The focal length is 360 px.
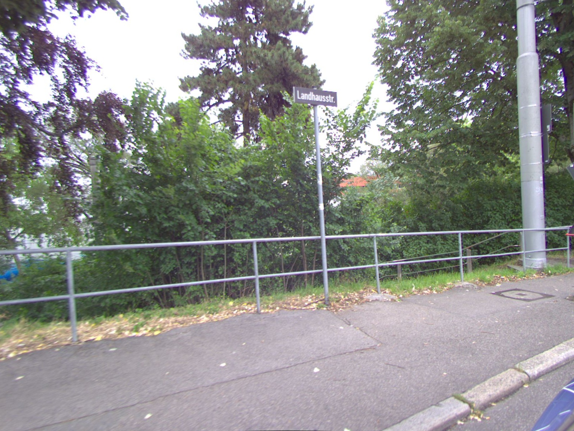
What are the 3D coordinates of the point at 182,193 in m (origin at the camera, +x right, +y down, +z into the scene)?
(-1.75, -0.36, 5.94)

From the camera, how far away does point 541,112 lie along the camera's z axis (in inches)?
300

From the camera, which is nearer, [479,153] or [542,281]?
[542,281]

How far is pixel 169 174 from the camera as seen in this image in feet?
19.8

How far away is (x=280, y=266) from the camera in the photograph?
7332mm

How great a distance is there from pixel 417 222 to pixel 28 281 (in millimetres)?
10679

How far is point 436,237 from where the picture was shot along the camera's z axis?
38.2 feet

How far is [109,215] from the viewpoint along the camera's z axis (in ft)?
16.5

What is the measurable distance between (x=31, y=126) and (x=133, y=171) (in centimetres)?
539

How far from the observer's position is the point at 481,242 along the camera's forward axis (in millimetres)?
11385

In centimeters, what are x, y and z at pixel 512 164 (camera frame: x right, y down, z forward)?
(836, -181, 1316)

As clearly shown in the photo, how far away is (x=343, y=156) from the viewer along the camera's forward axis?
6.51 metres

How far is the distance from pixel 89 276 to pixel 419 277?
9.49m

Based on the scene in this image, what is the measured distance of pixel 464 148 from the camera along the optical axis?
1123 centimetres

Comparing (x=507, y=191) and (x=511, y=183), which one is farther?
(x=507, y=191)

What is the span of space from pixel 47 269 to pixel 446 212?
1113cm

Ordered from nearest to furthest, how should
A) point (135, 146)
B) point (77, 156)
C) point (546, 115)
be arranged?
point (135, 146) → point (546, 115) → point (77, 156)

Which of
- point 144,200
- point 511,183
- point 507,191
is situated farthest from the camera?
point 507,191

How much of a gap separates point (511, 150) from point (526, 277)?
601 cm

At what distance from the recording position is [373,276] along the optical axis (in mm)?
14329

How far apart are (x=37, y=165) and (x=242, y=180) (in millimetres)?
5451

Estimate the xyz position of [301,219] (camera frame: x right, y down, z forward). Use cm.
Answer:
(28, 7, 697)

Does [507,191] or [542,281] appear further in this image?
[507,191]
